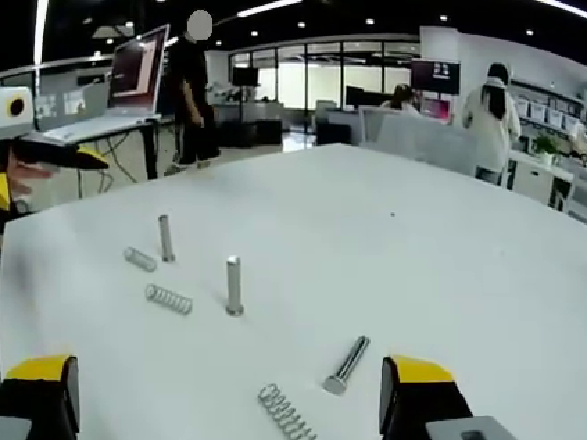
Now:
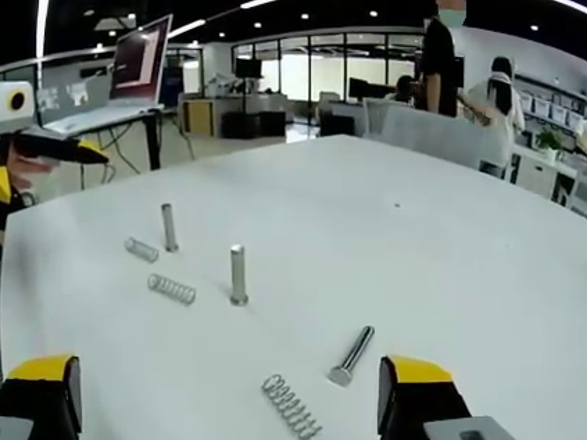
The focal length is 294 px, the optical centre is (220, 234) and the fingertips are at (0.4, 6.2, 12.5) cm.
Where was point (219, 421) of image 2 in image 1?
[217, 430]
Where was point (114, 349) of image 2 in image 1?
[113, 358]
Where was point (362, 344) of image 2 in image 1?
[357, 353]
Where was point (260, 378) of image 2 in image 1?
[256, 388]
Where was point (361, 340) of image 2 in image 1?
[356, 350]
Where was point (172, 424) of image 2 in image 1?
[170, 432]
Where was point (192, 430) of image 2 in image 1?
[189, 439]
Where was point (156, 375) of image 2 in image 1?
[154, 384]
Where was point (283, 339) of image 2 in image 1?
[279, 349]
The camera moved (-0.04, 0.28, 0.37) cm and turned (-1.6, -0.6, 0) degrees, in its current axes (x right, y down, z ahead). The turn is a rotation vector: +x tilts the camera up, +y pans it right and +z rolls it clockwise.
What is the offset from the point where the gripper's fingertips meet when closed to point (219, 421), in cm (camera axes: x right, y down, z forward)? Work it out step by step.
Same point in image 1: (217, 430)
Lens distortion: too large to triangulate
Depth by eye ~ 16.2 cm
Right of the camera ~ 0.0 cm
Down from the camera ~ 12.0 cm
From the fingertips = (right, down, depth) - fingertips = (0.0, 12.0, 16.2) - (0.4, 6.2, 12.5) = (-0.4, 5.8, 3.7) cm
If I closed now, would that point be between the fingertips? no
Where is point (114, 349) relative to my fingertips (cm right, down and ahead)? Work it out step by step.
Same point in image 1: (113, 358)
Lens distortion: too large to triangulate
Depth by eye ~ 22.0 cm
Right of the camera ~ -8.8 cm
Down from the camera ~ 9.5 cm
From the fingertips = (right, down, depth) - fingertips = (-8.8, 9.5, 22.0) - (0.4, 6.2, 12.5) = (-9.2, 3.3, 9.5) cm
If I closed now, would that point be between the fingertips? no
